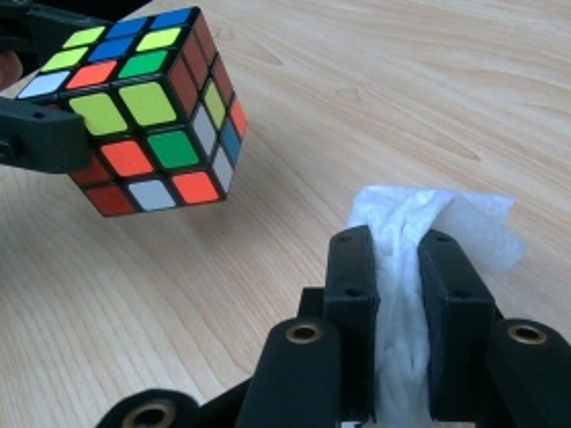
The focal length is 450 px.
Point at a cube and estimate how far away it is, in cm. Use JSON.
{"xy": [142, 109], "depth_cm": 14.7}
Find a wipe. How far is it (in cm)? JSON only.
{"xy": [424, 220], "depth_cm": 10.5}
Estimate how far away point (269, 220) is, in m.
0.24
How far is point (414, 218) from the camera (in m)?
0.11
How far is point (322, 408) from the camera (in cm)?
5.3
